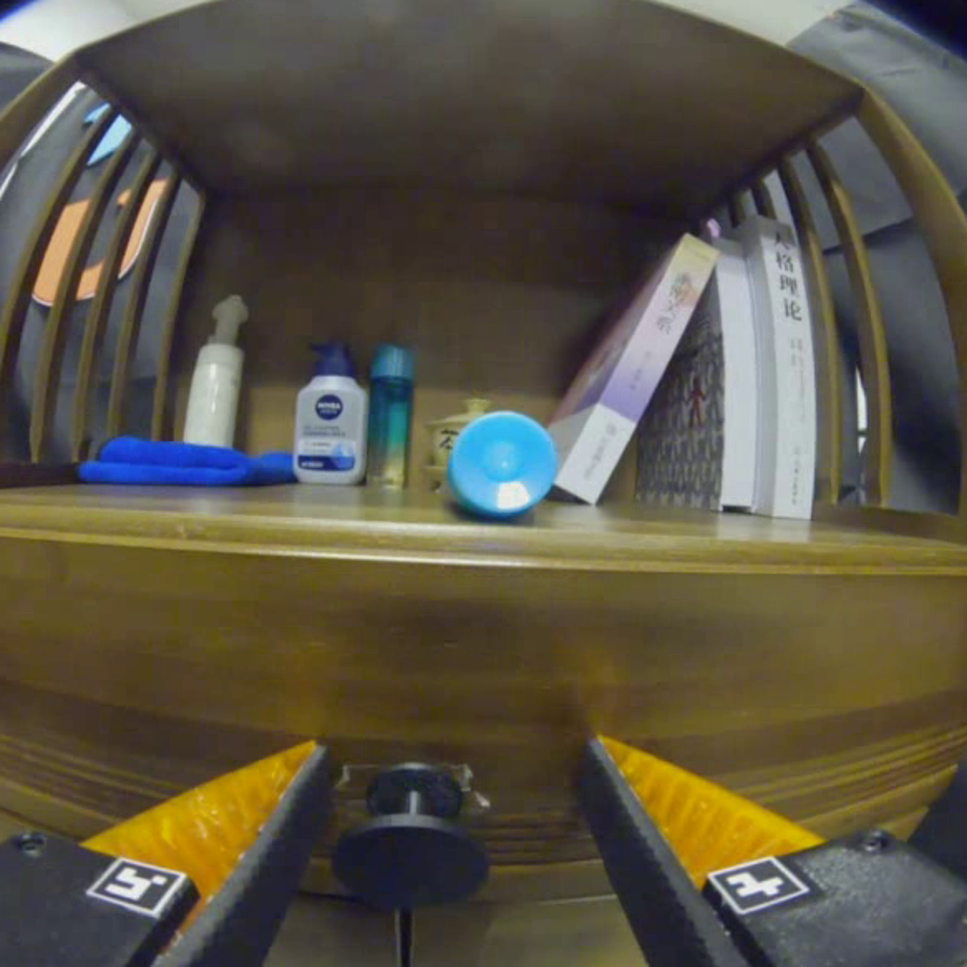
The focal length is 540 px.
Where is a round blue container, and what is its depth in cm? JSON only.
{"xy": [498, 461], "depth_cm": 15.4}
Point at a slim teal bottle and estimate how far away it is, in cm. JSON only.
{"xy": [390, 410], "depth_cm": 44.5}
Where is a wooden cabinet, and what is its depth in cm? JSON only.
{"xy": [430, 669], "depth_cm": 13.5}
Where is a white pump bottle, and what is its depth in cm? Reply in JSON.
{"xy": [214, 374], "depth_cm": 41.0}
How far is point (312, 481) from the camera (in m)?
0.432
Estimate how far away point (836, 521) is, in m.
0.280
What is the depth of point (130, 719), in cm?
13.5
